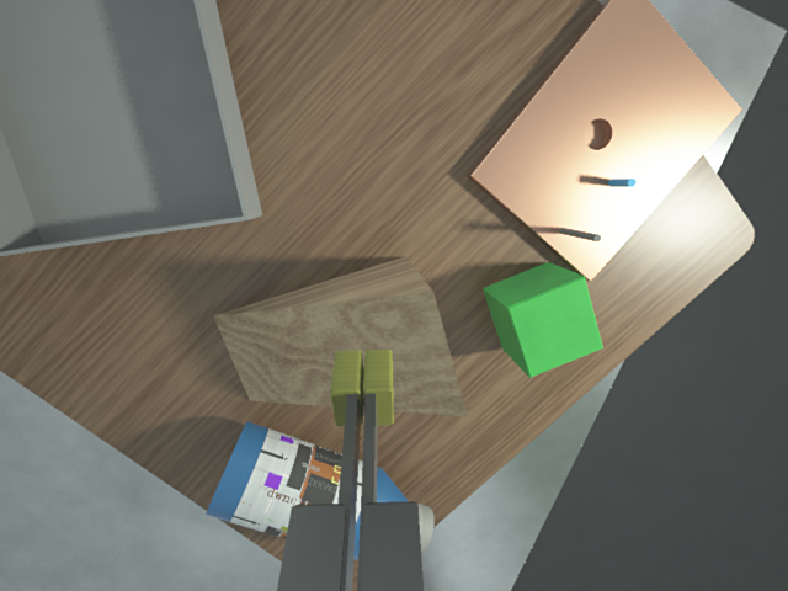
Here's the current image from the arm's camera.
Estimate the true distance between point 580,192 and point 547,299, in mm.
77

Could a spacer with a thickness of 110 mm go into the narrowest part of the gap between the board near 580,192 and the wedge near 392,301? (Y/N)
N

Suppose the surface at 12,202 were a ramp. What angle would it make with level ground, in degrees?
90

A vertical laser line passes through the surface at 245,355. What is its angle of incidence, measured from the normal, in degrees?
36

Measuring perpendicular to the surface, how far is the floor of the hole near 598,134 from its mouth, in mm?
8

